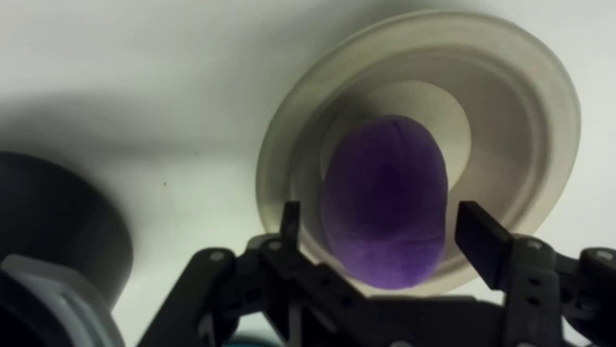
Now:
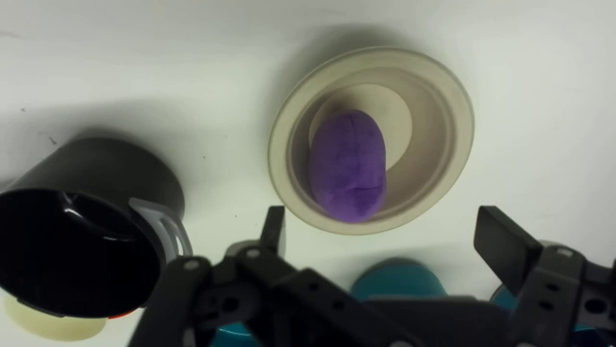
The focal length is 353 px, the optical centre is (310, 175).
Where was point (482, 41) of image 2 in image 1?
[580, 21]
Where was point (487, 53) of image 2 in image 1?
[586, 40]
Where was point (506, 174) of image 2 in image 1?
[589, 216]
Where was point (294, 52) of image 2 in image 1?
[304, 26]
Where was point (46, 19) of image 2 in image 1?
out of view
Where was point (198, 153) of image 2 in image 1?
[156, 177]
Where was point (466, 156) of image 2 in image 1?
[557, 191]
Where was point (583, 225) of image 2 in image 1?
out of view
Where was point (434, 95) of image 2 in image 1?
[520, 95]
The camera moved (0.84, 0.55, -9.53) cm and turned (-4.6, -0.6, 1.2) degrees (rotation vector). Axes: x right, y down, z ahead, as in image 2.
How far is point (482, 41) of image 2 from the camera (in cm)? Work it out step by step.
Same point in image 1: (580, 21)
Lens distortion: small
With the camera's turn undone = (580, 21) rotated by (4.6, 0.6, -1.2) degrees = (593, -22)
Disparity in x = 593 - 482 = 111 px
Pixels from centre = 593 - 310 = 283 px
Depth = (focal length × move right - pixels from centre × move ahead) / disparity = (353 × 0.84 - 283 × (-9.53)) / 111 = (296.52 - (-2696.99)) / 111 = 2993.51 / 111 = 27.0 cm
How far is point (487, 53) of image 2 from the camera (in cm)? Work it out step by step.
Same point in image 1: (586, 40)
Lens distortion: small
With the camera's turn undone = (586, 40) rotated by (4.6, 0.6, -1.2) degrees = (599, -1)
Disparity in x = 599 - 487 = 112 px
Pixels from centre = 599 - 310 = 289 px
Depth = (focal length × move right - pixels from centre × move ahead) / disparity = (353 × 0.84 - 289 × (-9.53)) / 112 = (296.52 - (-2754.17)) / 112 = 3050.69 / 112 = 27.2 cm
